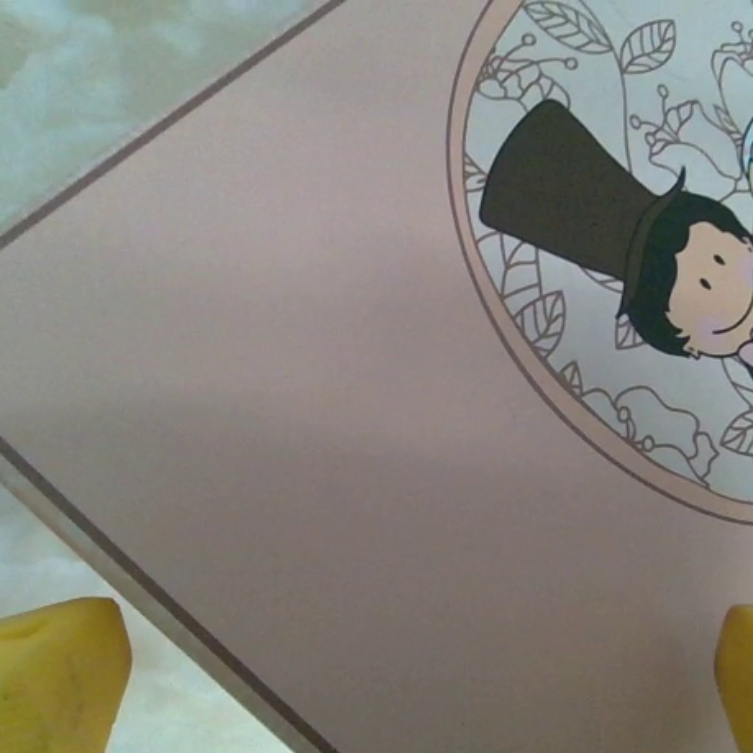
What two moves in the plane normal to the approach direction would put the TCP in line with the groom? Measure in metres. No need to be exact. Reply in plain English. You point straight at the groom after moving 0.05 metres right and 0.04 metres up.
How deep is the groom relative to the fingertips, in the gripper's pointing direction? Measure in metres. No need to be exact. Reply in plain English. Moving straight along its axis, the tool tip reaches the level of the groom after 0.15 metres.
